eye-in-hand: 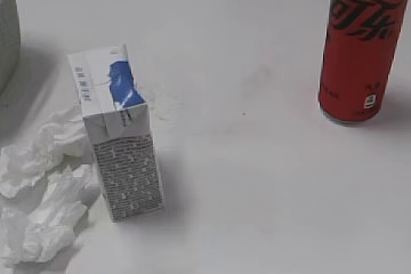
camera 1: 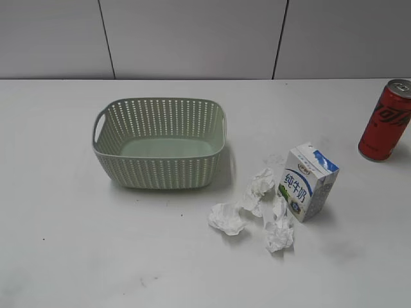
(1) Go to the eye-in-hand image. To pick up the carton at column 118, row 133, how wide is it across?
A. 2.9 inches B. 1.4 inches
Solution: B. 1.4 inches
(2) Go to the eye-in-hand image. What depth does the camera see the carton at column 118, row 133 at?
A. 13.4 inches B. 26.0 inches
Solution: A. 13.4 inches
